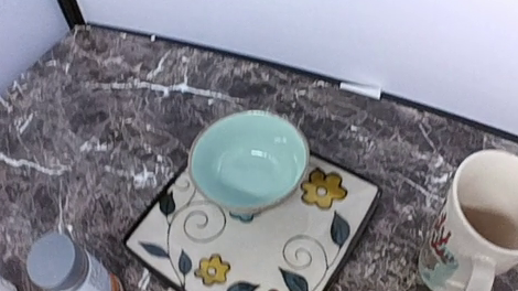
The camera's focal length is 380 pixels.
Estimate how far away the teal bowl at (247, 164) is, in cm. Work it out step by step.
Physical size ≈ 11.5 cm
Opposite edges: (210, 199), (288, 121)
Size in pixels = √((288 − 210)² + (199 − 121)²) = 110 px
Distance = focal length × physical size ÷ size in pixels = 380 × 11.5 ÷ 110 = 39.7 cm
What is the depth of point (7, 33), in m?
0.584
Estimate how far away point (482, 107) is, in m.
0.488
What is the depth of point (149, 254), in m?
0.366
